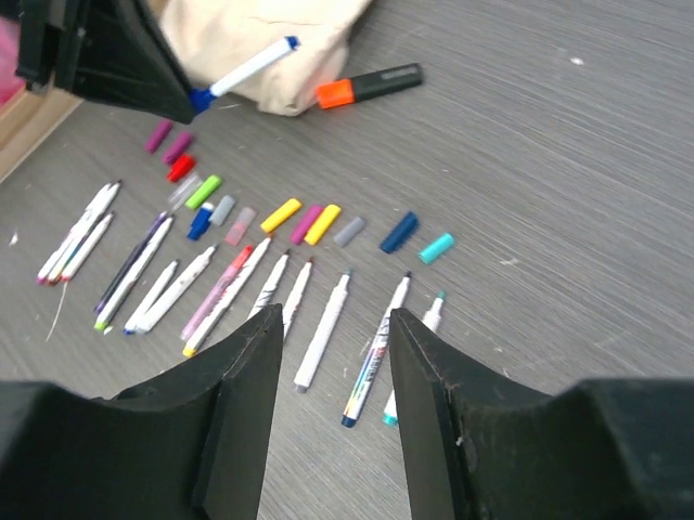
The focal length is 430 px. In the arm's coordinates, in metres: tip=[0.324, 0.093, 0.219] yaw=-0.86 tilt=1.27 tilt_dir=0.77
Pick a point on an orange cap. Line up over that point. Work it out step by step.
Orange cap: pixel (335, 94)
Going straight down, the gripper lands at: (390, 385)
Offset right in the picture ≈ -0.039 m
Offset up in the picture ≈ 0.283 m
Picture right, in the arm's axes = (cos(yaw), sin(yaw)) = (cos(-0.86), sin(-0.86)) = (0.652, -0.758)
Picture up, in the arm's axes = (-sin(yaw), cos(yaw)) = (0.758, 0.652)
Move = offset right · picture right + offset up · picture up = -0.039 · (0.652, -0.758) + 0.283 · (0.758, 0.652) = (0.189, 0.214) m
Target = tip + move = (0.324, 0.093) + (0.189, 0.214) = (0.513, 0.307) m
Length of the move = √(0.189² + 0.214²) = 0.286 m
Lined up already (within 0.02 m)? 0.286 ≥ 0.02, so no
